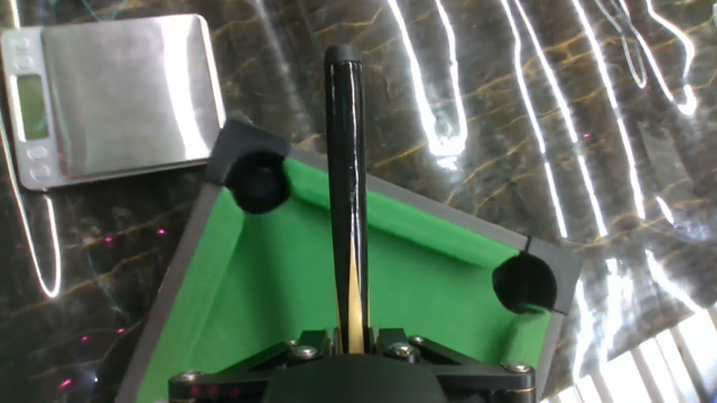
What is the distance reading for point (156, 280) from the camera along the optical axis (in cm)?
33.6

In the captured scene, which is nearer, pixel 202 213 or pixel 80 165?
pixel 202 213

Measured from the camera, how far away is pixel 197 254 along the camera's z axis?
27.3 cm

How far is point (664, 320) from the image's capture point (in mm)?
404

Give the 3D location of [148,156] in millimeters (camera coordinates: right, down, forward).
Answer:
(-137, -26, 326)

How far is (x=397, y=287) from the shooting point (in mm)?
309

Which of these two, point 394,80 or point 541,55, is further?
point 541,55

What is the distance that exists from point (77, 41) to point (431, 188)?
0.843ft

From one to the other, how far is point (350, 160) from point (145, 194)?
0.234 m

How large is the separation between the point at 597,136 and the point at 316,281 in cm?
26.1

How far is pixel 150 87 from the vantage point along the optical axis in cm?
33.2

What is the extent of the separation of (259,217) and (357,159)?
0.154 metres

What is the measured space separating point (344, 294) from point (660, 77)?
0.390 meters

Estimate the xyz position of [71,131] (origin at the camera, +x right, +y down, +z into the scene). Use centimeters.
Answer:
(-18.2, -4.1, 31.8)

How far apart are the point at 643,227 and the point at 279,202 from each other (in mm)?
296

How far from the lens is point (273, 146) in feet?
0.927

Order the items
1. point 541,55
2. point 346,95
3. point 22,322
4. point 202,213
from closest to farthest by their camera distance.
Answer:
point 346,95 < point 202,213 < point 22,322 < point 541,55

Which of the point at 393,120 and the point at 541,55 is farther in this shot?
the point at 541,55

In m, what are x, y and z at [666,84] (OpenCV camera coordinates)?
(0.253, -0.093, 0.423)

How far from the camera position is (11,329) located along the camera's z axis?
1.031ft

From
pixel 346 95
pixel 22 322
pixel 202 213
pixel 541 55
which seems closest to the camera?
pixel 346 95

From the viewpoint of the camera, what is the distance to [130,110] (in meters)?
0.327

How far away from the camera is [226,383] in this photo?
11.5 centimetres
